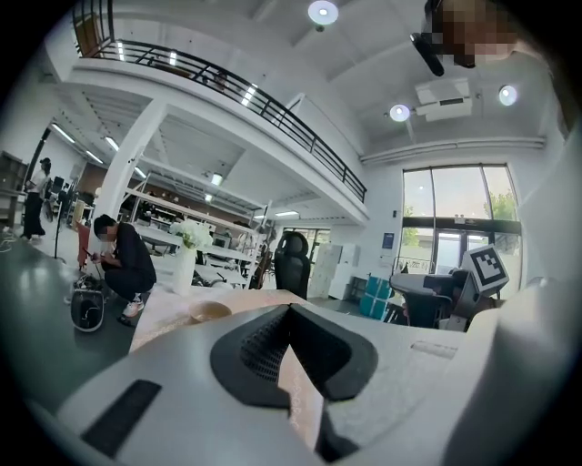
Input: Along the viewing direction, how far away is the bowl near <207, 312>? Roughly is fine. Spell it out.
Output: thirty-three centimetres
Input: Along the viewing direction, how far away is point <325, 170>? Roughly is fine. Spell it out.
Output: two hundred fifty-one centimetres
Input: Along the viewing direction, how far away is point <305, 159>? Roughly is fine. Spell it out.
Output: two hundred twenty-three centimetres
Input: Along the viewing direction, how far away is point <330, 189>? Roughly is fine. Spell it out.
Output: two hundred seventy-five centimetres
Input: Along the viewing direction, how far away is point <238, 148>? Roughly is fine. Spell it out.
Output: two hundred twenty-three centimetres
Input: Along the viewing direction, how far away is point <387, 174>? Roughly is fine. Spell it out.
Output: three hundred seventy centimetres
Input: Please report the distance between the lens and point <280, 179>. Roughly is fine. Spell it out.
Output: three hundred seven centimetres
